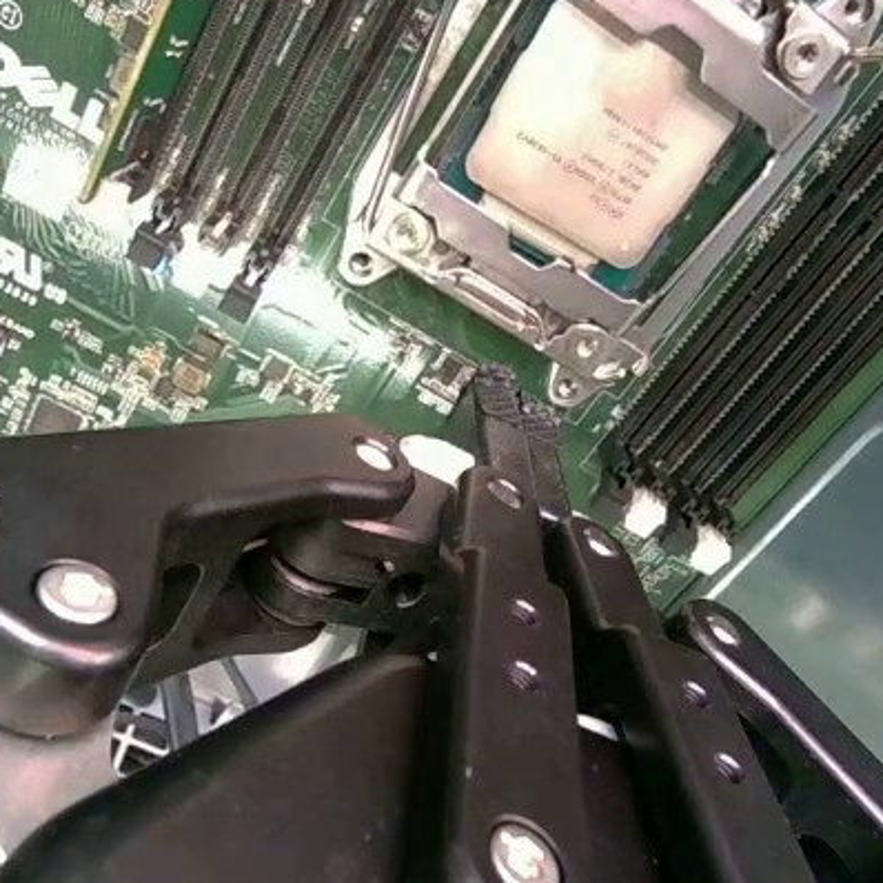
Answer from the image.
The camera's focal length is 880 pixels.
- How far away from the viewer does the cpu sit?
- 6.7 inches
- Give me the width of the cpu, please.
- 1.7 inches
